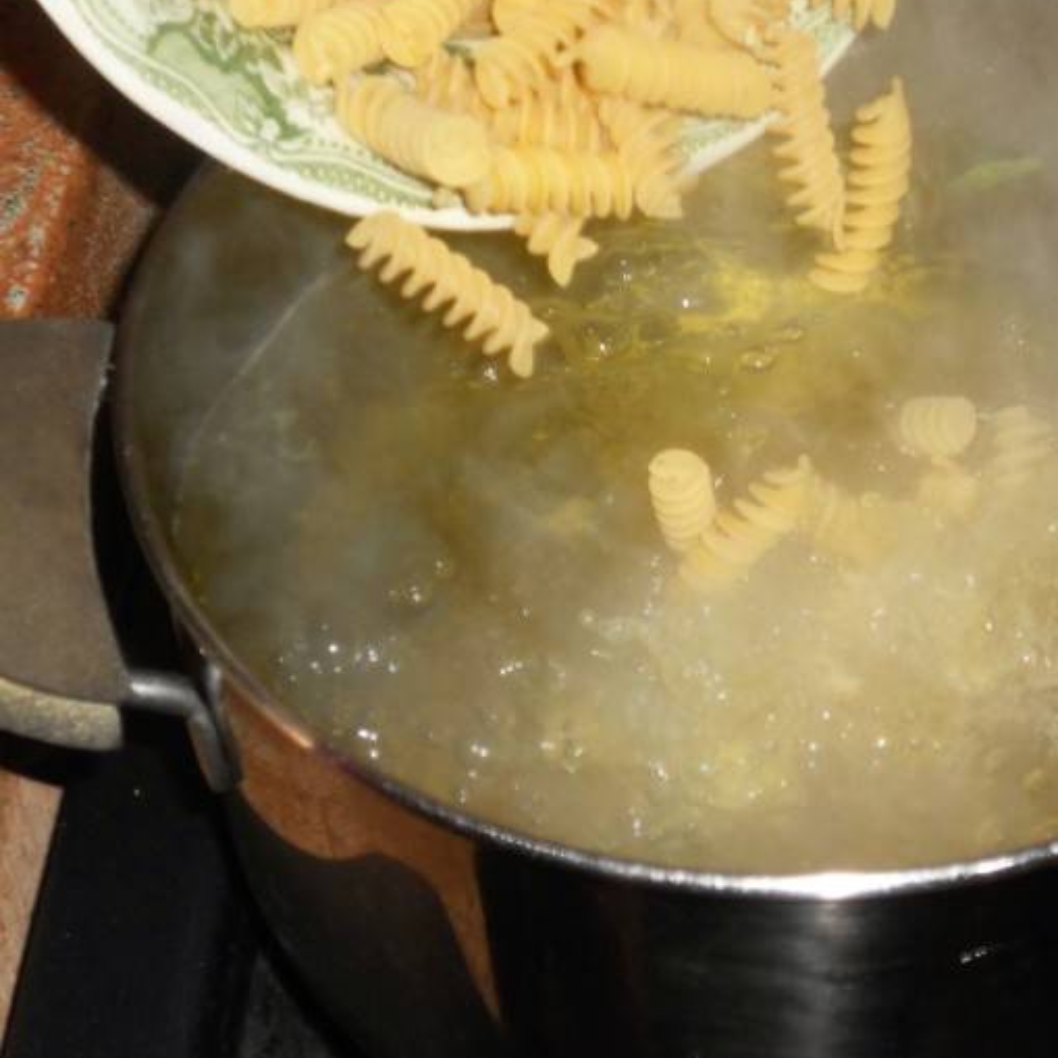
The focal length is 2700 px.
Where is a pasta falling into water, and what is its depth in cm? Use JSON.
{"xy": [869, 194], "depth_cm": 49.0}
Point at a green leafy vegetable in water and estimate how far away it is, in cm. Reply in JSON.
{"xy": [994, 173], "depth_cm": 56.8}
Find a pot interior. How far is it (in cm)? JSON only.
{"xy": [963, 591], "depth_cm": 48.4}
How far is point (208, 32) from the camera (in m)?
0.455
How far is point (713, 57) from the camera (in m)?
0.450
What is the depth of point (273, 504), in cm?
51.3
